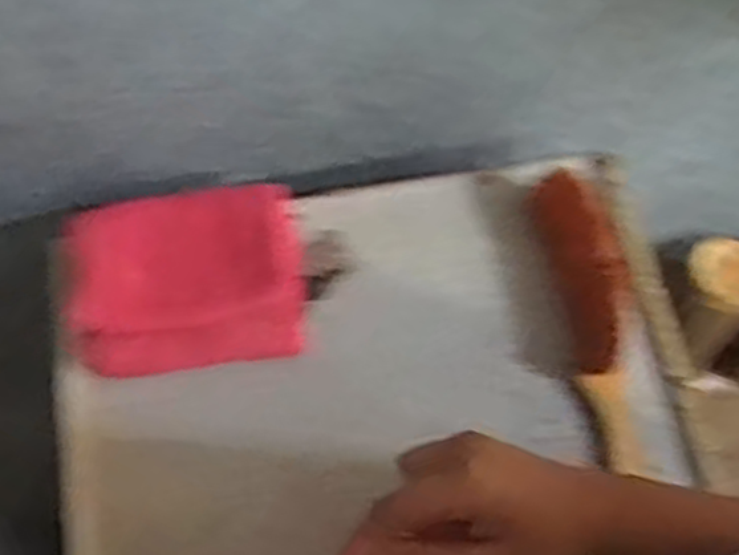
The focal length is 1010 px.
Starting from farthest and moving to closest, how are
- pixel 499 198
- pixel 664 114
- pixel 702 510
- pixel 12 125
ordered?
pixel 664 114, pixel 499 198, pixel 12 125, pixel 702 510

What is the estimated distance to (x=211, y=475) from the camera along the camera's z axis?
626mm

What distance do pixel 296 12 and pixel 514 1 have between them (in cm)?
13.8

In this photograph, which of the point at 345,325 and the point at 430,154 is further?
the point at 430,154

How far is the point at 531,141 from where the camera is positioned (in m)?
0.77

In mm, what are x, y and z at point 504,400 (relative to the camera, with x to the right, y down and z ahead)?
(86, 78, 644)

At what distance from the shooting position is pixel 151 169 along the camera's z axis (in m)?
0.70

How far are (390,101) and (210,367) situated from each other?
0.724 feet

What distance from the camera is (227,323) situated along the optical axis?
2.083ft

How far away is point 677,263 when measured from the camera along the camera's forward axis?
98.7 centimetres

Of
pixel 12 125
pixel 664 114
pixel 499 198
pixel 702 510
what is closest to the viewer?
pixel 702 510

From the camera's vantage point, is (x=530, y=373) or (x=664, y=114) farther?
(x=664, y=114)

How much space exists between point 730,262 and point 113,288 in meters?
0.59

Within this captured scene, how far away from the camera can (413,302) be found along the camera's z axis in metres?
0.67

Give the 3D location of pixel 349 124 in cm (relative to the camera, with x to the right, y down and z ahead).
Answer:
(-1.4, -10.8, 71.2)

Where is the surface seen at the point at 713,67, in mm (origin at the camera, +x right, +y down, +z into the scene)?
(250, -153, 736)

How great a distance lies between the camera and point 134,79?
24.26 inches

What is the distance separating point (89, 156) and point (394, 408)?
0.27 m

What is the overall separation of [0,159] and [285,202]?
19.0 centimetres

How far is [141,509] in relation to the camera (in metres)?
0.62

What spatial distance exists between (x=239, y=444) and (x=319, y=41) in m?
0.26

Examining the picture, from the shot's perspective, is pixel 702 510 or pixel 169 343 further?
pixel 169 343

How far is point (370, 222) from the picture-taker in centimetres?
69.7
